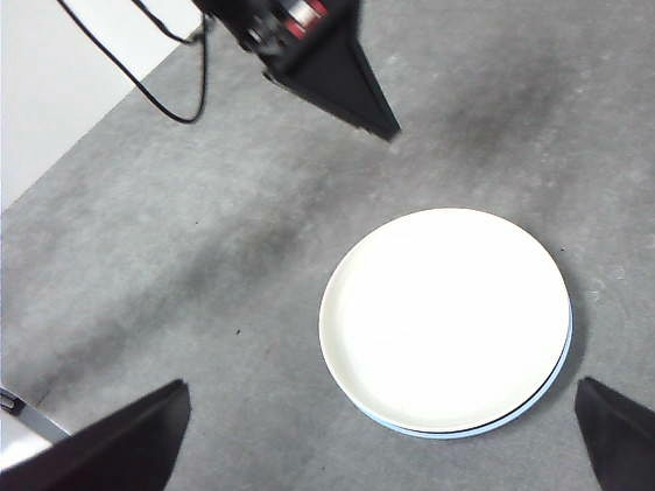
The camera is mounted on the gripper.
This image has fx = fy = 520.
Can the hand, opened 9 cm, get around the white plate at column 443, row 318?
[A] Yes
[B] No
B
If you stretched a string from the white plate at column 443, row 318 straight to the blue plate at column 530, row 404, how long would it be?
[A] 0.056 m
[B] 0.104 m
B
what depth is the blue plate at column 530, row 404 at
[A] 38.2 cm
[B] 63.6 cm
A
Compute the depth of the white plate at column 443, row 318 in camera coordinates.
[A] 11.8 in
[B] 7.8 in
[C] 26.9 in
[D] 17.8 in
D
